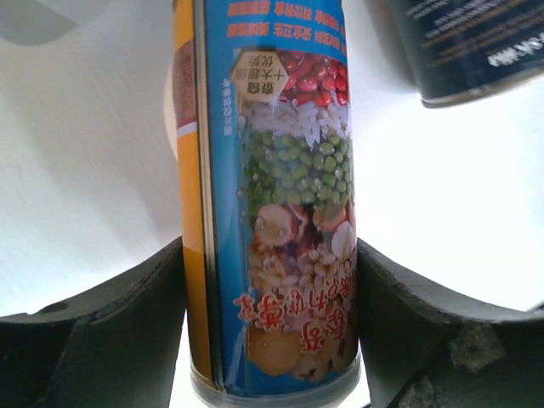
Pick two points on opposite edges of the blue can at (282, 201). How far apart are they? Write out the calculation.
Actual size ≈ 5.7 cm
Opposite edges: (182, 206), (354, 198)
Apparent size = √((354 − 182)² + (206 − 198)²) = 172 px
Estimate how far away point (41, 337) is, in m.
0.052
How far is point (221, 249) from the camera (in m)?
0.100
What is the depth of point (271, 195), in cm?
9.7
